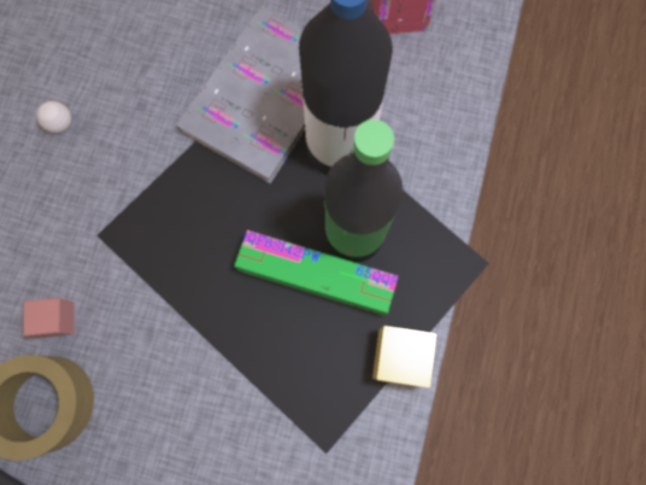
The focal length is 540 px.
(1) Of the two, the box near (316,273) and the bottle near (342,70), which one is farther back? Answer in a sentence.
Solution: The box is deeper.
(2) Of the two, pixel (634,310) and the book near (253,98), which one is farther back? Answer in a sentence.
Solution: Pixel (634,310) is deeper.
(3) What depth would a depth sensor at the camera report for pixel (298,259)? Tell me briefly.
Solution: Somewhere near 0.658 m.
